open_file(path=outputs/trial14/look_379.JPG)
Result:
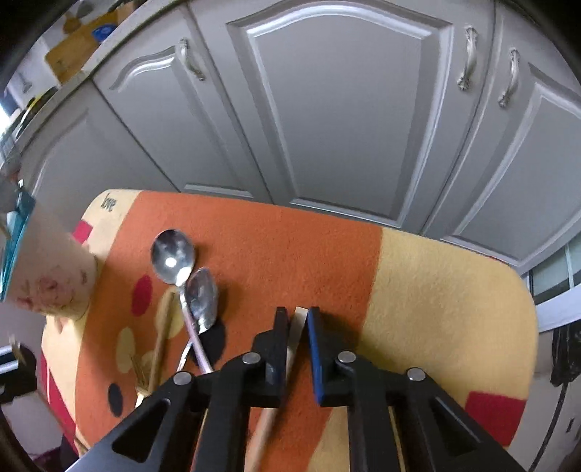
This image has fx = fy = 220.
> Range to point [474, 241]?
46cm
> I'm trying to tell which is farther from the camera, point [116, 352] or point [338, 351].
point [116, 352]
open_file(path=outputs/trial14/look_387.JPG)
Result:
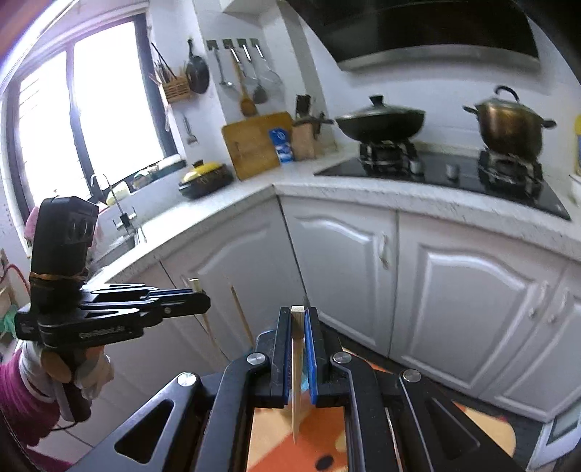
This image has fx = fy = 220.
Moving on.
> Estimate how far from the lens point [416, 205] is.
41cm
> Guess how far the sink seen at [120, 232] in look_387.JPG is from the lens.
82cm
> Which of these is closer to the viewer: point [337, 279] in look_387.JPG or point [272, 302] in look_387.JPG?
point [337, 279] in look_387.JPG
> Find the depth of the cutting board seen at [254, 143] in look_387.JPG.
95cm
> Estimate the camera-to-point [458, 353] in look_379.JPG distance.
10cm
